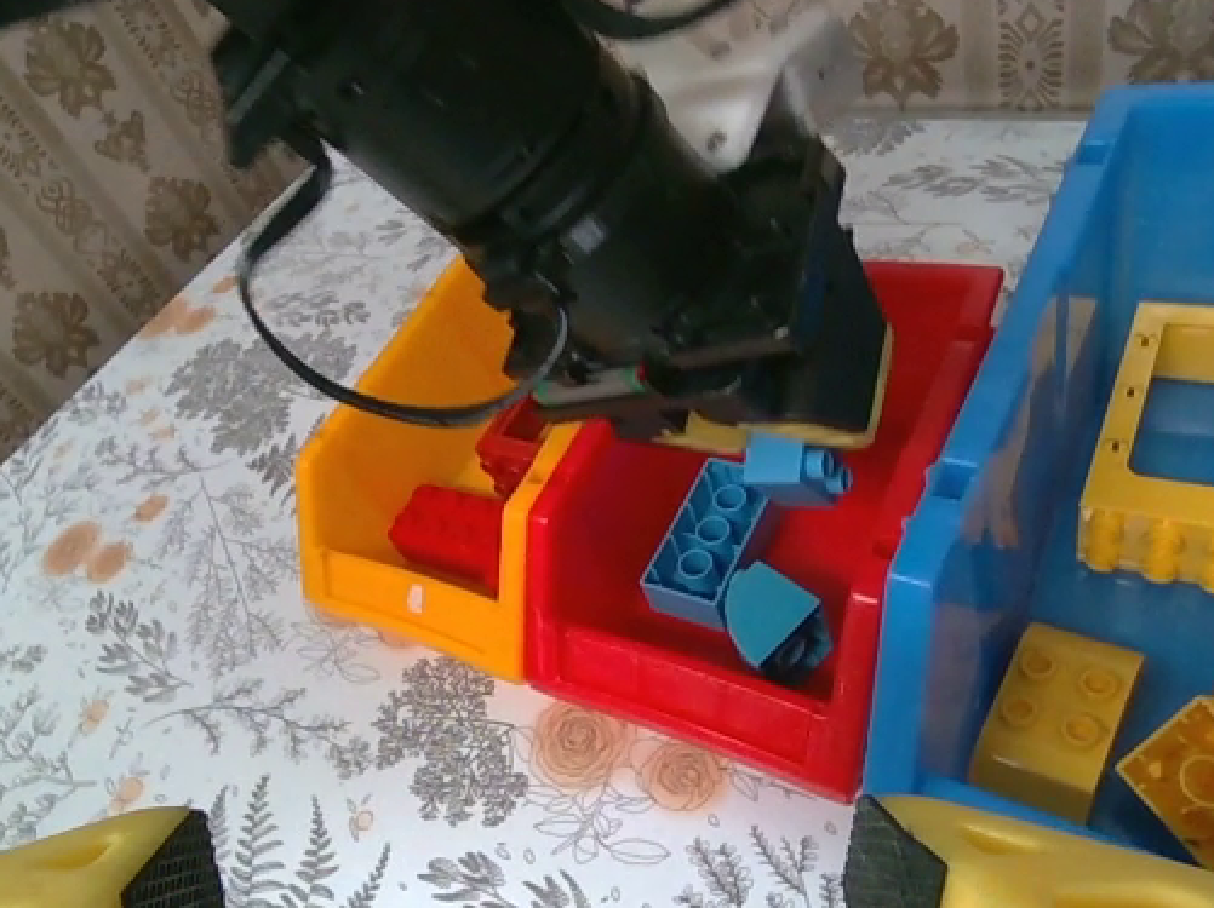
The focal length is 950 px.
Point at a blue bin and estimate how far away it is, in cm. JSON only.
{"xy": [1174, 197], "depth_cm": 31.0}
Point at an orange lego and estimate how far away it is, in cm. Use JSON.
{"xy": [1055, 717], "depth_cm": 27.5}
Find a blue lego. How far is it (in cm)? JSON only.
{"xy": [791, 473], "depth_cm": 28.6}
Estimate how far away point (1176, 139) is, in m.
0.30
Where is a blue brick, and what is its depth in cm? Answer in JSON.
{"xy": [781, 633], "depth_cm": 31.1}
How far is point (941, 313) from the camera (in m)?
0.33
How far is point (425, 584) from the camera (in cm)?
36.9
